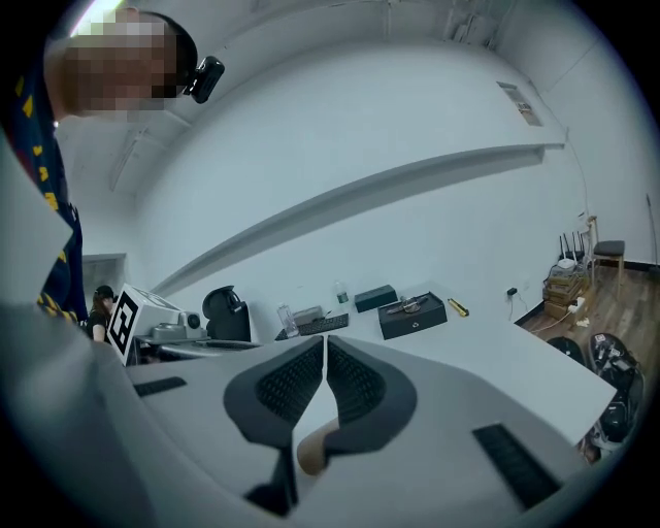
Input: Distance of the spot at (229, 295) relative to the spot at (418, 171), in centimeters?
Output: About 147.4cm, straight-line.
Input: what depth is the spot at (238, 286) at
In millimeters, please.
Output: It's roughly 1171mm from the lens.
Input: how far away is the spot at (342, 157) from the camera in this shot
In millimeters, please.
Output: I'd say 805mm.
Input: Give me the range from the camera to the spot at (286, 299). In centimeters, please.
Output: Looks like 109.8cm.
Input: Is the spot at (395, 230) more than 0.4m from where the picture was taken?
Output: Yes
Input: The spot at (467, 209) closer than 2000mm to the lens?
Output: Yes
